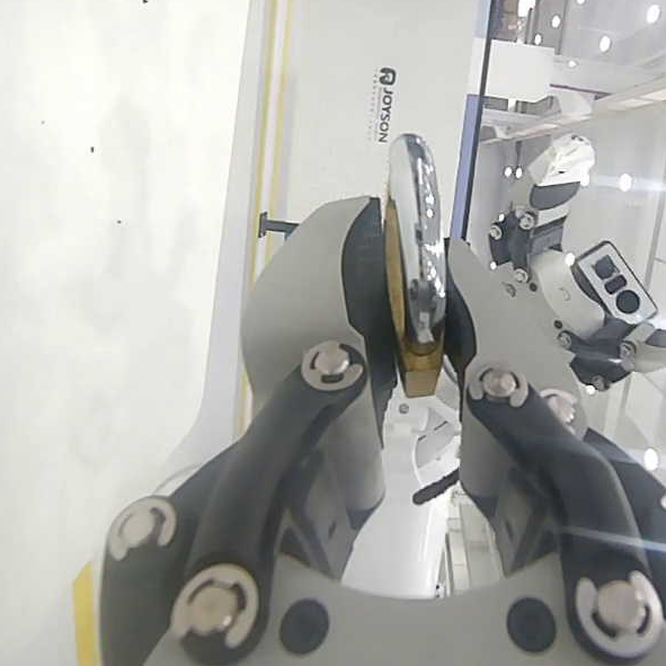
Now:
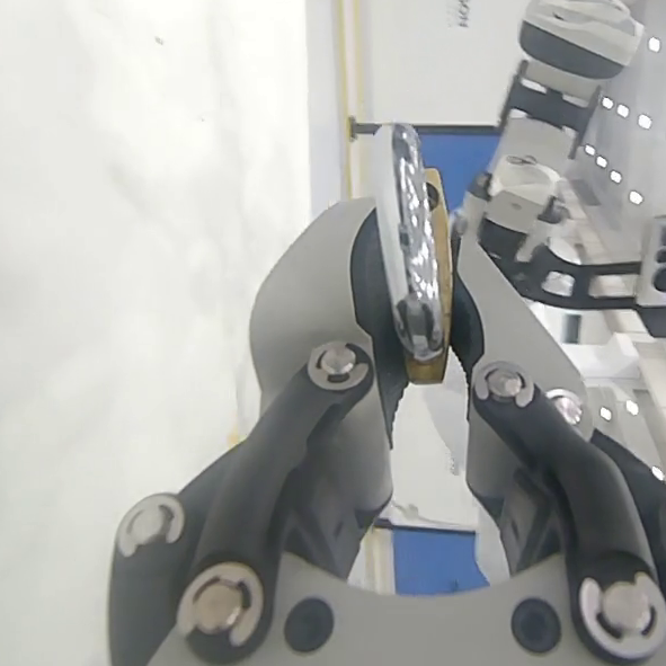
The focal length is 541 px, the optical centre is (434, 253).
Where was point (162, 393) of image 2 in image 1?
[33, 500]
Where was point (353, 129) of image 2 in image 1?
[263, 225]
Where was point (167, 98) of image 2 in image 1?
[91, 201]
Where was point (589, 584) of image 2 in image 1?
on the gripper
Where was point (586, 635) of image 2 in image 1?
on the gripper
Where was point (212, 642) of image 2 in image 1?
on the gripper
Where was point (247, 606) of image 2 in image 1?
on the gripper
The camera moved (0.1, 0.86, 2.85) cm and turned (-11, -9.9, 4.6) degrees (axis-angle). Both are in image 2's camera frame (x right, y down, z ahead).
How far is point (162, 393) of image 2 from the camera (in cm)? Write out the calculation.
Match in image 1: (33, 500)
Lens distortion: too large to triangulate
Depth by eye ≈ 29.5 cm
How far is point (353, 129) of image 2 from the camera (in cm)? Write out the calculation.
Match in image 1: (263, 225)
Lens distortion: small
Corrected for the turn = (263, 225) rotated by (11, 9.9, -4.6) degrees = (353, 132)
Shift in y = 132 - 129 = 3 px, too small to triangulate
Depth by eye ≈ 301.1 cm
